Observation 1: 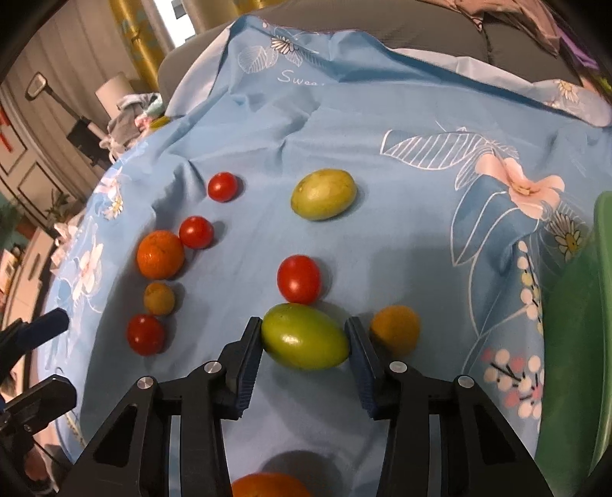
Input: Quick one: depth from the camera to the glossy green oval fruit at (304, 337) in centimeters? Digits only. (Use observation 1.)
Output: 9.9
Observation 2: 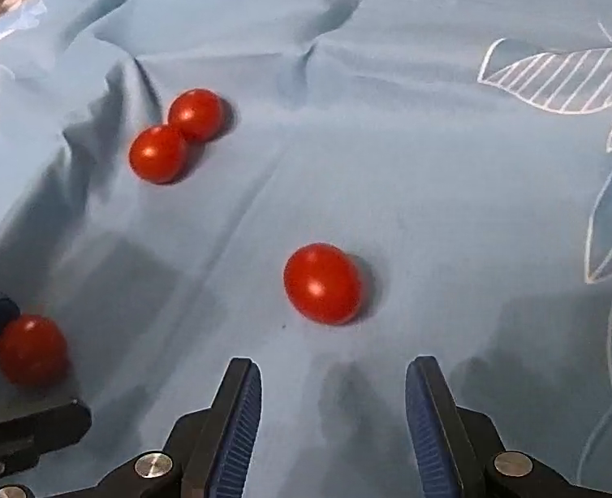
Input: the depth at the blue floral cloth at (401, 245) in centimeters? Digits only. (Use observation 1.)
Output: 14.3
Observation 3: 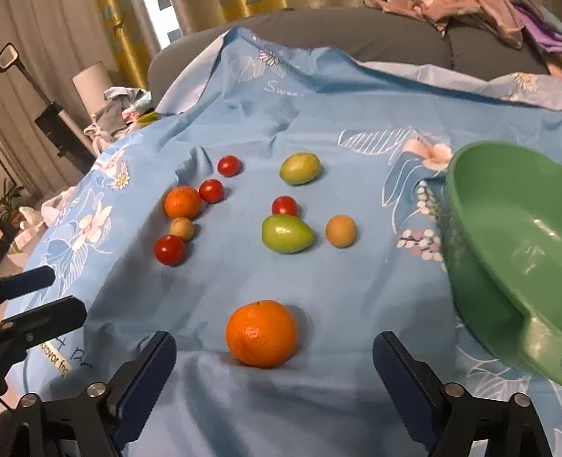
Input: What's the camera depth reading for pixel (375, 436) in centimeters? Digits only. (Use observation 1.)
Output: 9.0
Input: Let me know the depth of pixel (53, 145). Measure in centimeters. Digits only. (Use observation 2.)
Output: 22.8
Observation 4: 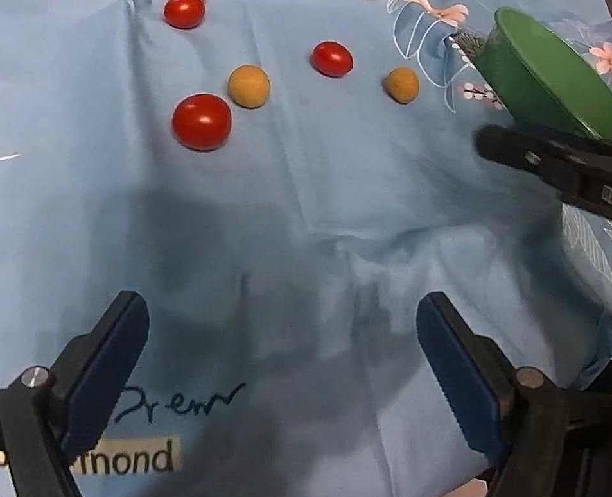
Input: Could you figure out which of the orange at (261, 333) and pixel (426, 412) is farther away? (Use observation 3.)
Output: orange at (261, 333)
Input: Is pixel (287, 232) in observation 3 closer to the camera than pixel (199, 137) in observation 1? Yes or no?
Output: Yes.
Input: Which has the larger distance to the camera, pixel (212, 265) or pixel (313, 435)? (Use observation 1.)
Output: pixel (212, 265)
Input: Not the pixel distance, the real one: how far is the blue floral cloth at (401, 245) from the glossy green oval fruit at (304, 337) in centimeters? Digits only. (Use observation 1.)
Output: 8.8
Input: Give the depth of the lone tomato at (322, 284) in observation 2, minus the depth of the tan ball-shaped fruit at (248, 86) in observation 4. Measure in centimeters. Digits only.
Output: -5.1
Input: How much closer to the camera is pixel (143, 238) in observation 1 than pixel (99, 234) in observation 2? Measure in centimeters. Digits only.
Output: 5.8
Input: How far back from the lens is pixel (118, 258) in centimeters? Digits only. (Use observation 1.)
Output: 20.2
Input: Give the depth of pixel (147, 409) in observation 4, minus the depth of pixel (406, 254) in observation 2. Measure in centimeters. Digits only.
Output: -5.0
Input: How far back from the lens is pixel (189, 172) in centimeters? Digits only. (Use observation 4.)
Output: 19.2
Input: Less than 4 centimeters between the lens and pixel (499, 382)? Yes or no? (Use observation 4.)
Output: No.
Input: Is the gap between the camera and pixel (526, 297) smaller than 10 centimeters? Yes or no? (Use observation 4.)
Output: No.
